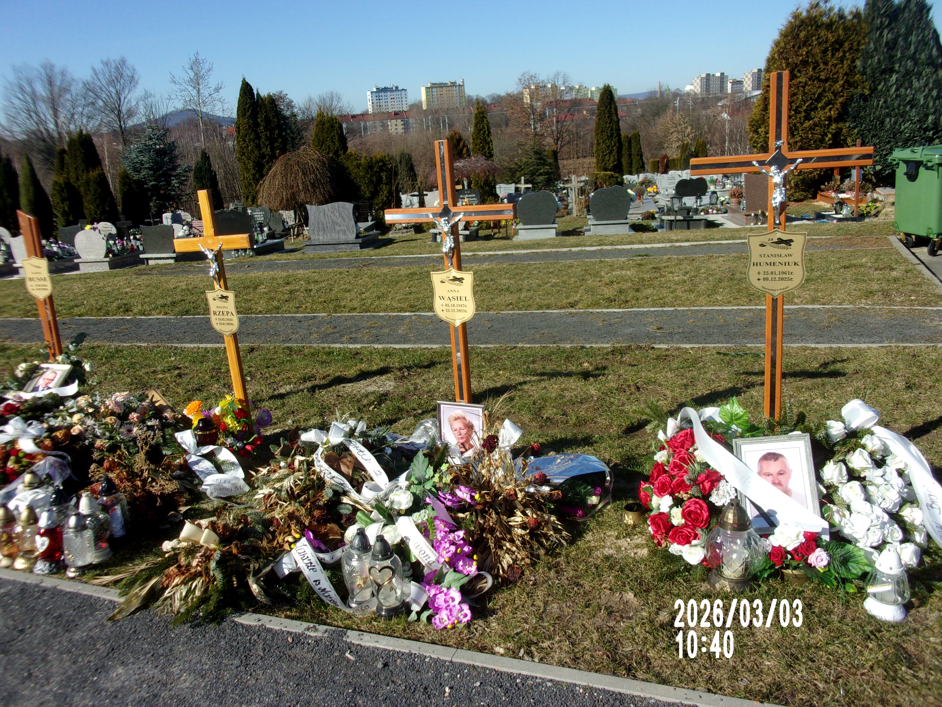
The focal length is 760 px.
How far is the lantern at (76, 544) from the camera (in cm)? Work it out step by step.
Opposite edges: (77, 511), (80, 574)
Actual size ≈ 25.5 cm
Size in the image = √((80 − 77)² + (574 − 511)²) = 63 px
Distance from the camera = focal length × actual size / size in the image = 760 × 25.5 / 63 = 307.6 cm
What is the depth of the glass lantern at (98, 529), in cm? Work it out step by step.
Opposite edges: (87, 492), (106, 559)
Actual size ≈ 30.4 cm
Size in the image = √((106 − 87)² + (559 − 492)²) = 70 px
Distance from the camera = focal length × actual size / size in the image = 760 × 30.4 / 70 = 330.1 cm
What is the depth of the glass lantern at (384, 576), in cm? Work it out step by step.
Opposite edges: (382, 534), (388, 617)
Actual size ≈ 28.4 cm
Size in the image = √((388 − 382)² + (617 − 534)²) = 83 px
Distance from the camera = focal length × actual size / size in the image = 760 × 28.4 / 83 = 260.0 cm
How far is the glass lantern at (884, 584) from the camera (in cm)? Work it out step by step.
Opposite edges: (893, 549), (881, 620)
Actual size ≈ 22.8 cm
Size in the image = √((893 − 881)² + (620 − 549)²) = 72 px
Distance from the camera = focal length × actual size / size in the image = 760 × 22.8 / 72 = 240.7 cm
